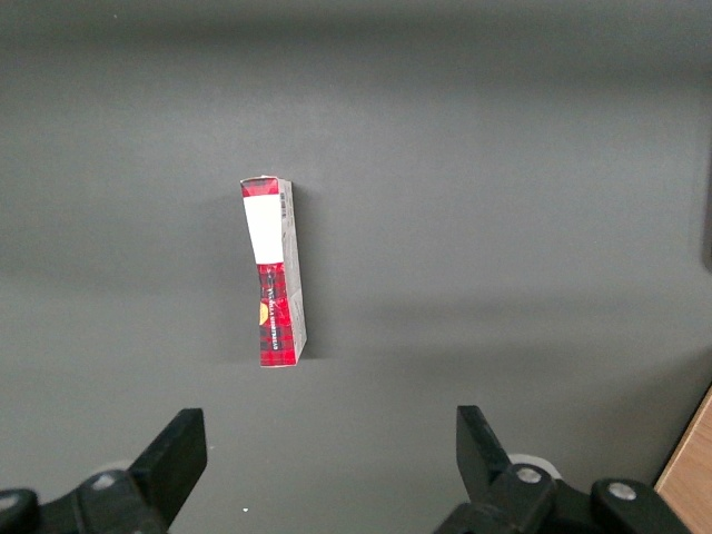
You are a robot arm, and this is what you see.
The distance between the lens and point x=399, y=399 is 0.571 meters.
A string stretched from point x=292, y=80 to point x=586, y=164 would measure 0.363 meters.
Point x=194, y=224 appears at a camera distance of 0.528 meters.
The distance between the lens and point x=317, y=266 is 0.538 meters.
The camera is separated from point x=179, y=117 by 0.504 meters.
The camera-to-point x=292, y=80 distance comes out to 0.498 meters.
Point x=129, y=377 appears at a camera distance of 0.564 meters.
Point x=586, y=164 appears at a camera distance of 0.514 meters.
